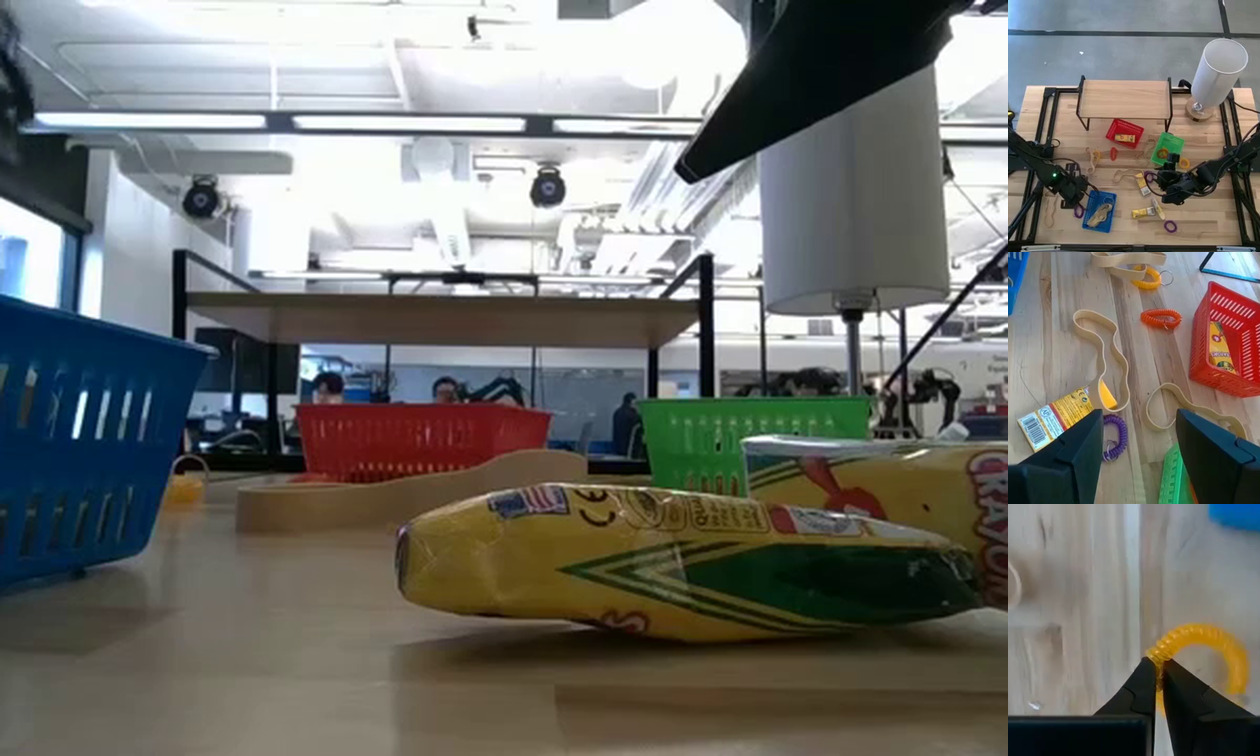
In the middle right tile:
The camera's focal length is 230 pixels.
1. Longest side of the orange coil at <1160, 318> — how long?
A: 6.3 cm
B: 4.4 cm
A: 6.3 cm
